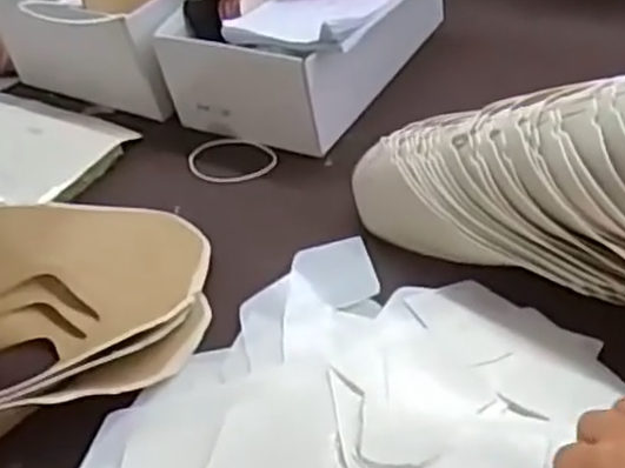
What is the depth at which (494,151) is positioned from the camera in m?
0.50

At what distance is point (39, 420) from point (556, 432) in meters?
0.31

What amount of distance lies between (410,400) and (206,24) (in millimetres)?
406

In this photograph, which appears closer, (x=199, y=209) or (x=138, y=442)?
(x=138, y=442)

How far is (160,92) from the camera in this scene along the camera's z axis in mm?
722

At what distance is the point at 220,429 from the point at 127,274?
15.3 cm

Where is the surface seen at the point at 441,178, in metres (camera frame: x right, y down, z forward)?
(0.084, -0.036, 0.516)

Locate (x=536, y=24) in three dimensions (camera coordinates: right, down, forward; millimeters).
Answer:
(231, -217, 808)

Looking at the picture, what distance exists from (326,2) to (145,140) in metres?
0.20

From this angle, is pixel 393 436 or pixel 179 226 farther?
pixel 179 226

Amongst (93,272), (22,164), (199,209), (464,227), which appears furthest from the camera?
(22,164)

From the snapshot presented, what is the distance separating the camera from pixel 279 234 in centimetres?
61.3

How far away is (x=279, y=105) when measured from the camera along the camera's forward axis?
0.65 meters

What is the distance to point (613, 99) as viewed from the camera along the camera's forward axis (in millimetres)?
462

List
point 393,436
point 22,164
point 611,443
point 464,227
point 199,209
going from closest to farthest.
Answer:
point 611,443, point 393,436, point 464,227, point 199,209, point 22,164

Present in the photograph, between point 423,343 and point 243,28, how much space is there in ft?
1.06

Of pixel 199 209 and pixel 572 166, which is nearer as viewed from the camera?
pixel 572 166

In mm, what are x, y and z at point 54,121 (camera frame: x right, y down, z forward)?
(-231, -102, 745)

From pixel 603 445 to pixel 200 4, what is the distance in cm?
52.1

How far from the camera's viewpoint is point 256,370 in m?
0.50

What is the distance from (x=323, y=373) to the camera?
484mm

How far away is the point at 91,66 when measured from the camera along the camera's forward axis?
766 millimetres

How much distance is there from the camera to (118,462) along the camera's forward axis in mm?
463
